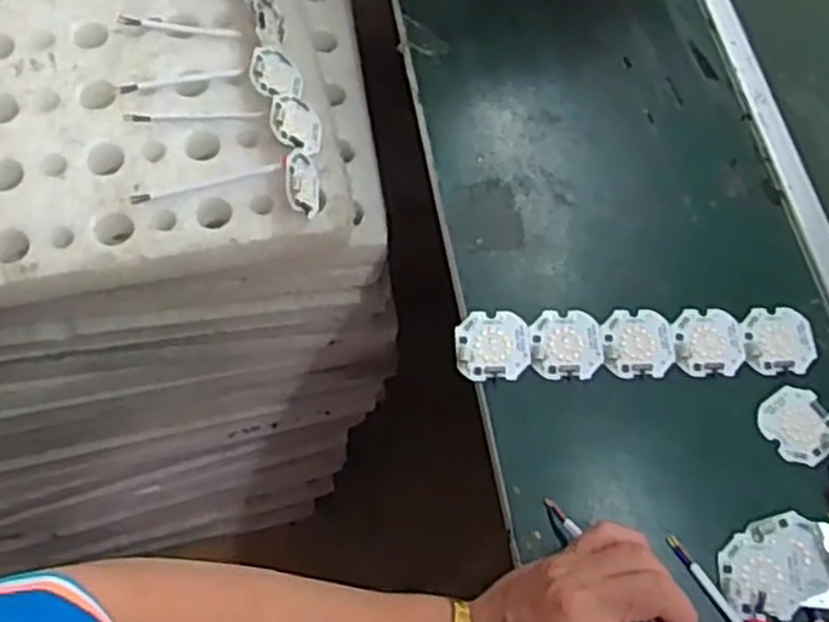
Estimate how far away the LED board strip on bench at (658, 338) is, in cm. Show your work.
Endpoints: (454, 347), (815, 340)
True size ≈ 23.7 cm
Size in the image = sqrt((815 - 454)^2 + (347 - 340)^2) = 361 px
Focal length ≈ 810 px
Distance = focal length * true size / size in the image = 810 * 23.7 / 361 = 53.2 cm
